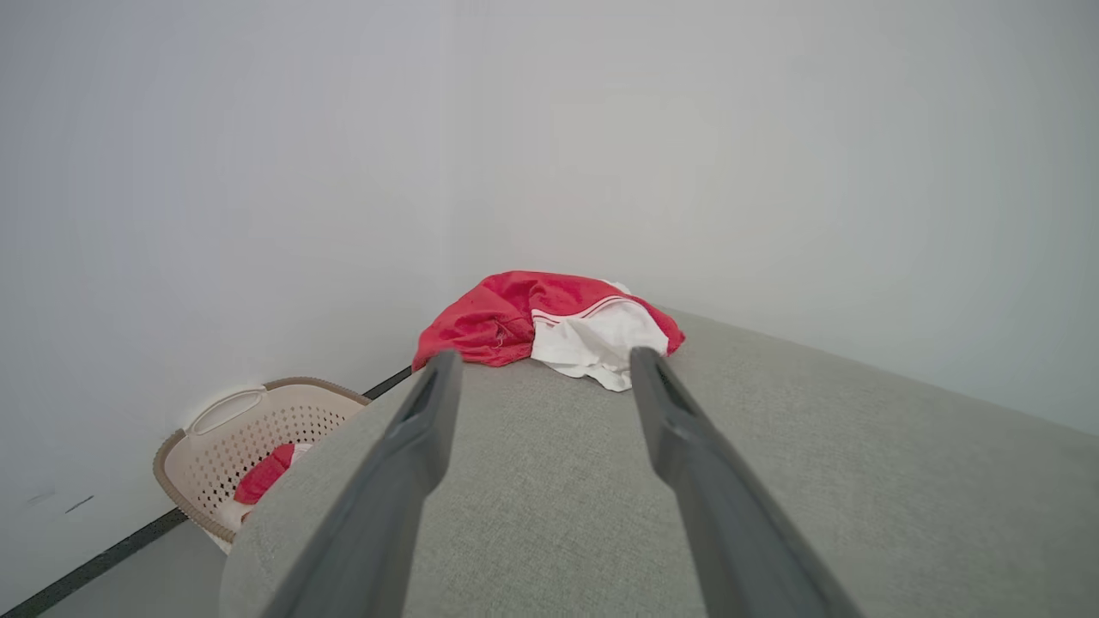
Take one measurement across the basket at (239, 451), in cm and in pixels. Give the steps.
Actual span ≈ 24.2 cm
Edges: (182, 512), (309, 377)
Span in the image = √((309 - 182)² + (512 - 377)²) = 185 px
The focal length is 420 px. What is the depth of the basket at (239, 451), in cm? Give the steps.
Depth = focal length × actual span / span in the image = 420 × 24.2 / 185 = 54.9 cm
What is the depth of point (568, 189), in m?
0.69
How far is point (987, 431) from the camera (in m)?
0.34
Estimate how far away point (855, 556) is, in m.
0.24
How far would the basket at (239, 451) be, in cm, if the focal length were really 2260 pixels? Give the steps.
Depth = focal length × actual span / span in the image = 2260 × 24.2 / 185 = 295.6 cm
